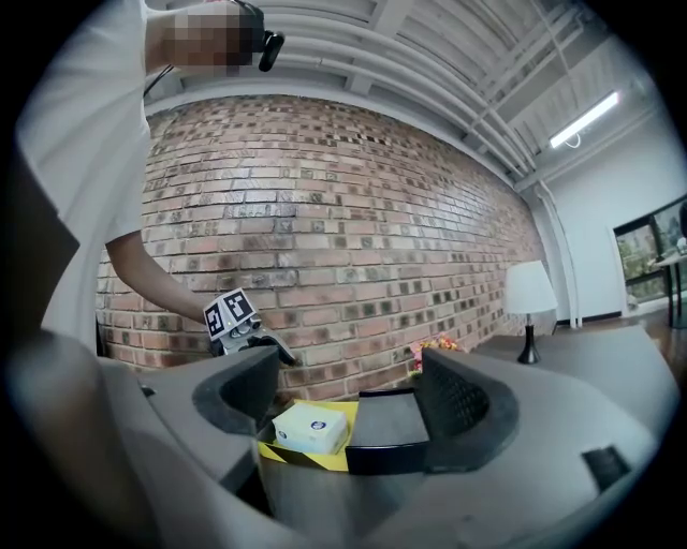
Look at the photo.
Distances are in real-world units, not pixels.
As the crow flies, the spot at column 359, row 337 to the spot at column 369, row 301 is 4.8 in.
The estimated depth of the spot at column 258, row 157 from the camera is 21.2 in.
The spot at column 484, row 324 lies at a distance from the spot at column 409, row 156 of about 42.8 in.
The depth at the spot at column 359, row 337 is 19.7 in.
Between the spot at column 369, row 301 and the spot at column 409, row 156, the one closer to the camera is the spot at column 369, row 301.
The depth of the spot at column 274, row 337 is 12.9 in.
